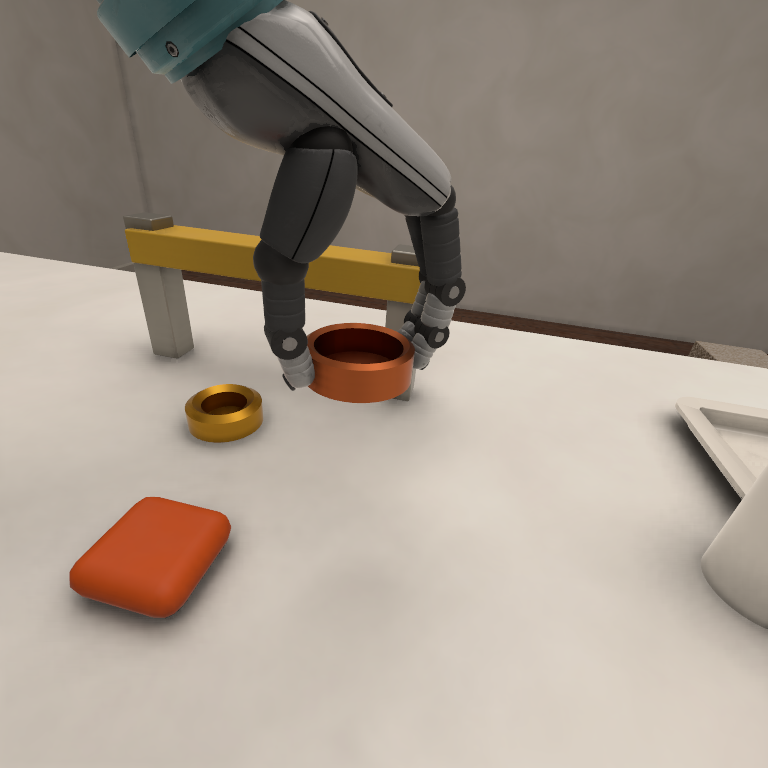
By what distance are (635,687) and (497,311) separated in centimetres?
316.9

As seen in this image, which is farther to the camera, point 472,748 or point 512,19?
point 512,19

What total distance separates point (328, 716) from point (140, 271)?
394mm

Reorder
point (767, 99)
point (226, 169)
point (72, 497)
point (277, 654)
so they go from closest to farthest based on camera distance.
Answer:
point (277, 654) < point (72, 497) < point (767, 99) < point (226, 169)

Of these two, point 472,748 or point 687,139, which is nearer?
point 472,748

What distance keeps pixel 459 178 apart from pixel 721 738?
121.53 inches

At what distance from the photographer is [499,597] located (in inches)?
9.02

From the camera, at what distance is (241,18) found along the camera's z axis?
0.402ft

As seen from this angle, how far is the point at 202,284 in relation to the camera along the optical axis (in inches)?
25.87

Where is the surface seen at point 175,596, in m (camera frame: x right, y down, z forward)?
(-0.101, 0.103, 0.199)

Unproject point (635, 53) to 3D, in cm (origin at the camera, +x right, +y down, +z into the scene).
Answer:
(142.3, -186.9, 232.7)

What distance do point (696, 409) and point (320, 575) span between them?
0.37 meters

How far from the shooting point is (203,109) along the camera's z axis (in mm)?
152

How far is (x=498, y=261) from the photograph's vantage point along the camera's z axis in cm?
301.4

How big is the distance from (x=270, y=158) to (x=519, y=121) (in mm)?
1744

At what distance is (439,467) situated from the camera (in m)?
0.32

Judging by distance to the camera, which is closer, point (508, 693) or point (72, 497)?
point (508, 693)

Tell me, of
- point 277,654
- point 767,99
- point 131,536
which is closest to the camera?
point 277,654

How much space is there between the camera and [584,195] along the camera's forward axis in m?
2.70

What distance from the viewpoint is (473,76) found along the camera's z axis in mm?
2537

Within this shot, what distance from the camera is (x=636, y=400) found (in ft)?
1.43

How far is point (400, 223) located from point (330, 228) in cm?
309.8

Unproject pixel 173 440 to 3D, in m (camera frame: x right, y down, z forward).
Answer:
(-0.165, 0.044, 0.323)
